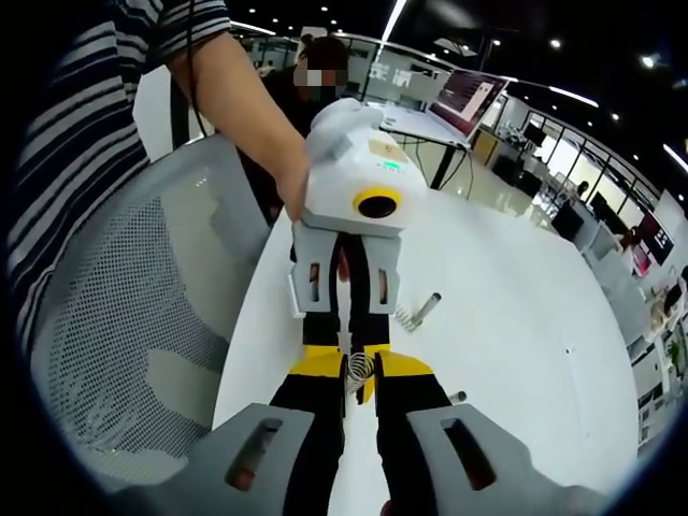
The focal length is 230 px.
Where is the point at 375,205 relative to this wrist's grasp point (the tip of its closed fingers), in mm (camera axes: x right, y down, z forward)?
(9, -90, 1)

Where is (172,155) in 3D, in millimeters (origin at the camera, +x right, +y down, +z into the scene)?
(-189, -104, 165)

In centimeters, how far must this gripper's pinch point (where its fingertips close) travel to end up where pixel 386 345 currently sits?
3.3

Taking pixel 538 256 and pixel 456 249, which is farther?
pixel 538 256

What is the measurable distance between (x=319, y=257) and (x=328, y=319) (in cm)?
4.2

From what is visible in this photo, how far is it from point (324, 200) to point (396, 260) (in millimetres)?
76

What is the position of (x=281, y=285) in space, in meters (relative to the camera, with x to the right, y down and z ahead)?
(-0.093, 0.039, 0.282)

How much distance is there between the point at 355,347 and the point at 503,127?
235.28 inches

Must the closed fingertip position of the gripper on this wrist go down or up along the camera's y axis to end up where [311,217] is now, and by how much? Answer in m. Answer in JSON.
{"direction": "up", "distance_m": 0.085}

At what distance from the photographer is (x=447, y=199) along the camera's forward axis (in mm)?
584

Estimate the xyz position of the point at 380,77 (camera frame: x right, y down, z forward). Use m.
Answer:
(0.629, -4.149, 4.139)

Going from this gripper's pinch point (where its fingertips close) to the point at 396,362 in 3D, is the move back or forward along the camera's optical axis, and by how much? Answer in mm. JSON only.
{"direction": "back", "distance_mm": 31}

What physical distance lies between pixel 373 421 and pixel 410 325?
13.1 centimetres

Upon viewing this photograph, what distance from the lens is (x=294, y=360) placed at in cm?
21.7

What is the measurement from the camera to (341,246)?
0.557ft

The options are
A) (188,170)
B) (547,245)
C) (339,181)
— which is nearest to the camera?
(339,181)

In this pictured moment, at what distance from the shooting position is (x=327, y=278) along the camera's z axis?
0.151 meters

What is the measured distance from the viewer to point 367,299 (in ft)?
0.527

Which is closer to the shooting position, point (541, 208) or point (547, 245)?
point (547, 245)

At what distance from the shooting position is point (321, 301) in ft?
0.480

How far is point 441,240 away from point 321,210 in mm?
357

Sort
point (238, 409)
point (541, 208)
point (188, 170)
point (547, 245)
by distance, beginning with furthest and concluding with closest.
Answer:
1. point (541, 208)
2. point (547, 245)
3. point (188, 170)
4. point (238, 409)

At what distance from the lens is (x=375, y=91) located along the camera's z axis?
438.3 cm

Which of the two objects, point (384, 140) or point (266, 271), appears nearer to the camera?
point (384, 140)

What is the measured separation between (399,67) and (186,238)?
5851mm

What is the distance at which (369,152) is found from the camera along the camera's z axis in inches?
4.35

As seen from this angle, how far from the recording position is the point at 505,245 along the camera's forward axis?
19.31 inches
